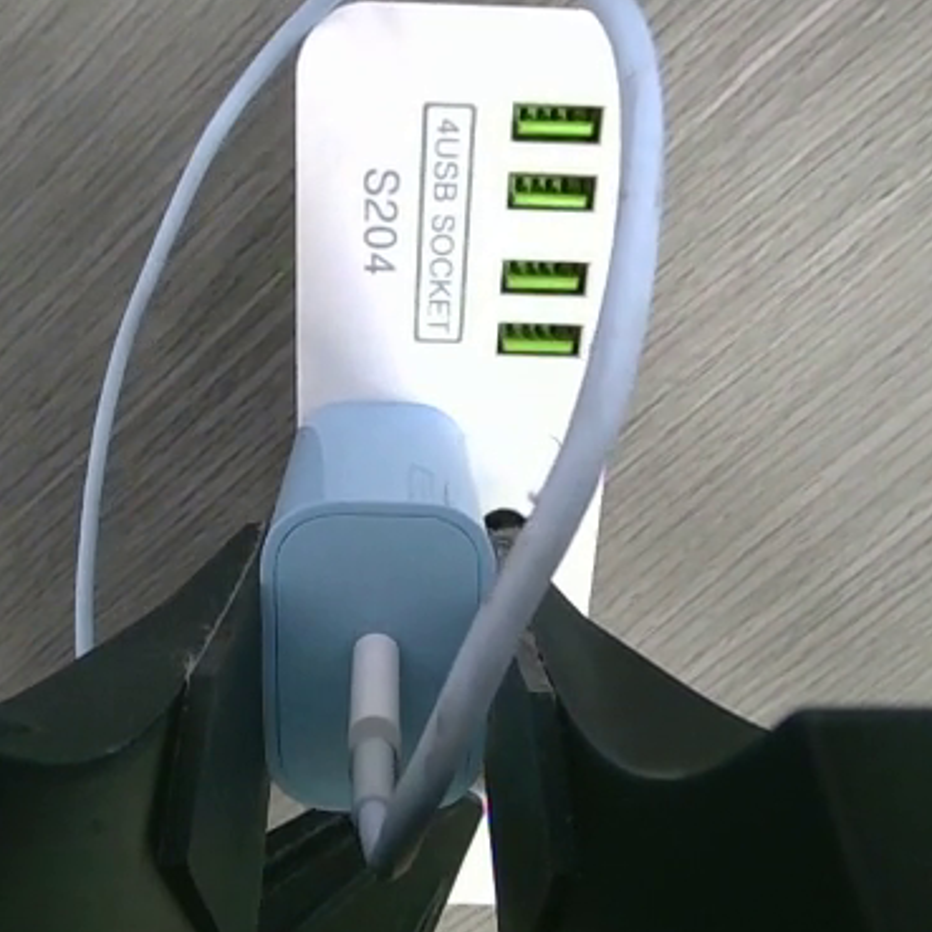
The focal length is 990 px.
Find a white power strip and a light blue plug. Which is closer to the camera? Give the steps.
White power strip: at (450, 286), depth ~ 15.9 cm
Light blue plug: at (377, 546), depth ~ 11.8 cm
Compare the depths: 11.8 < 15.9
Closer to the camera: light blue plug
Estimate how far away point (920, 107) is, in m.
0.179
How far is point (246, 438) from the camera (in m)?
0.200
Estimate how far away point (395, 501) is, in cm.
11.9
